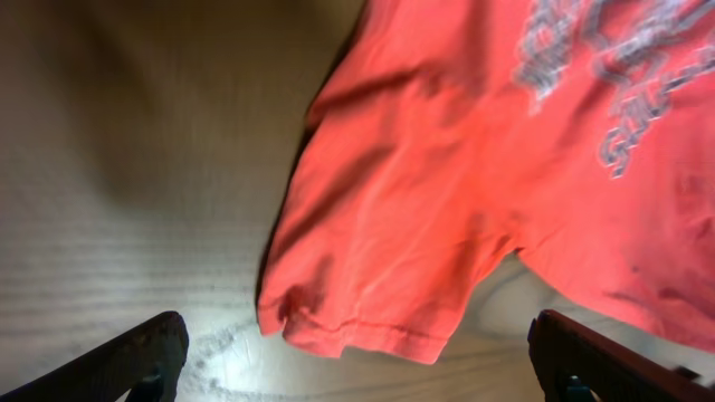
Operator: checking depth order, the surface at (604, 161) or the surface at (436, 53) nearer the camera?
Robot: The surface at (436, 53).
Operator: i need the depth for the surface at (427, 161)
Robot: Approximately 23.5 centimetres.
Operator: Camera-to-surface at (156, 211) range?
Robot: Approximately 17.7 centimetres.
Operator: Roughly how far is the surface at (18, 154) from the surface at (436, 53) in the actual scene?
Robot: Approximately 22.2 centimetres.
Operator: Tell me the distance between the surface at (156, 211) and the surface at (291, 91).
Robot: Approximately 9.2 centimetres.
